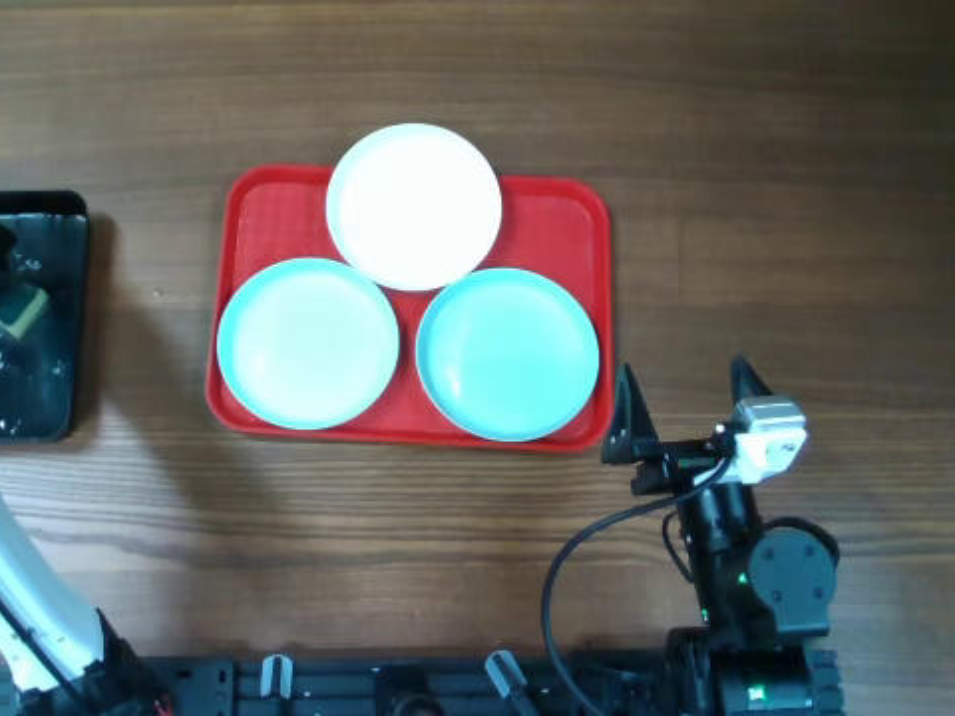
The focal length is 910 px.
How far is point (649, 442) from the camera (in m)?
0.678
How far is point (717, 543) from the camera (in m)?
0.667
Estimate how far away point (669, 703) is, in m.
0.719
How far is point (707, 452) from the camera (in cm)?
68.0
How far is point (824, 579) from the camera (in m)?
0.585
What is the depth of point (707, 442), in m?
0.683
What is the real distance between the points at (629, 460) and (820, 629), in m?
0.179
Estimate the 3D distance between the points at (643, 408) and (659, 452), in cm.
3.6
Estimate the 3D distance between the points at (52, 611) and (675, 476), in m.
0.462
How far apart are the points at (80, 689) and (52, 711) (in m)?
0.029
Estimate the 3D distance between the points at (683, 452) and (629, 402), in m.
0.056
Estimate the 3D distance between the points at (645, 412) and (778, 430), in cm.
10.6
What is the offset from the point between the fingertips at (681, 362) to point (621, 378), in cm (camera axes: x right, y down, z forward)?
-5.2, 1.3, -0.9
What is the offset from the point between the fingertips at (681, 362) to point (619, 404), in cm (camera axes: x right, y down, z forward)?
-5.3, 3.4, -1.0
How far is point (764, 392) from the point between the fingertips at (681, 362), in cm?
6.7
